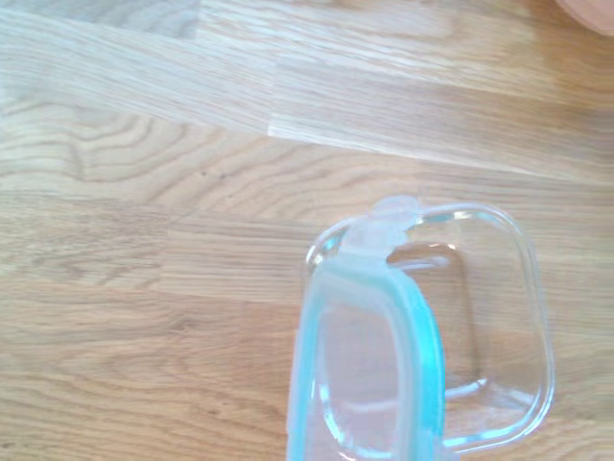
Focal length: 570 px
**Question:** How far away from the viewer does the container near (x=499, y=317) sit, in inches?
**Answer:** 14.3 inches.

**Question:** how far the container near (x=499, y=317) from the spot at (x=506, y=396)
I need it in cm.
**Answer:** 4.8 centimetres.

